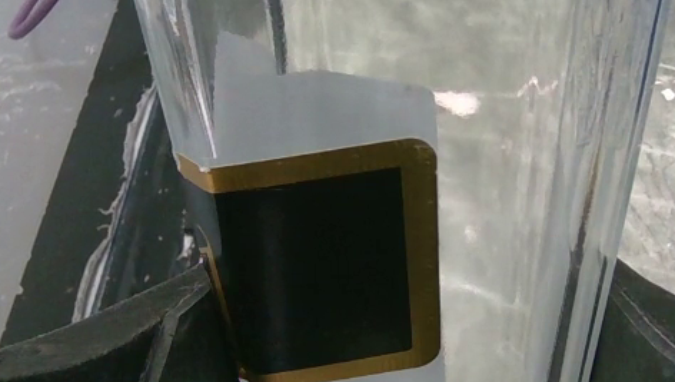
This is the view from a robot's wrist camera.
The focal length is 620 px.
Pick the farther one: the point at column 42, row 223 or the point at column 343, row 195.
[A] the point at column 42, row 223
[B] the point at column 343, row 195
Answer:
A
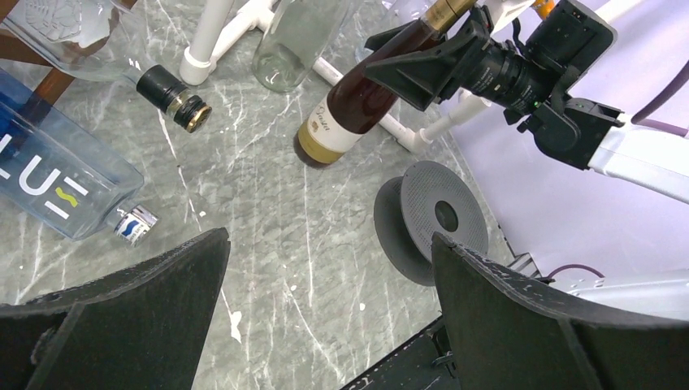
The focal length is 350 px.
Pick the farther one: the point at column 448, row 319 or the blue-labelled bottle at column 48, row 175.
[A] the blue-labelled bottle at column 48, row 175
[B] the point at column 448, row 319
Answer:
A
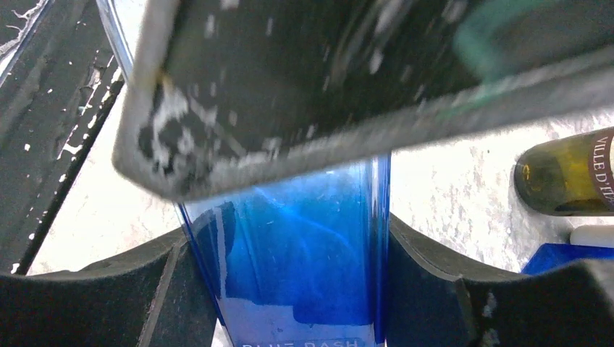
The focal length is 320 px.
Pick the farther one: the wine bottle at column 563, row 175 or the point at column 342, row 225.
[A] the wine bottle at column 563, row 175
[B] the point at column 342, row 225
Answer:
A
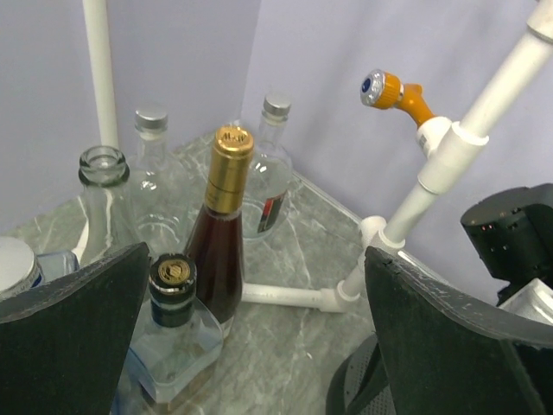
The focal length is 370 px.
Pick the farther one: the bench at column 295, row 346 or the wine bottle at column 222, row 246.
[A] the wine bottle
[B] the bench
Answer:
B
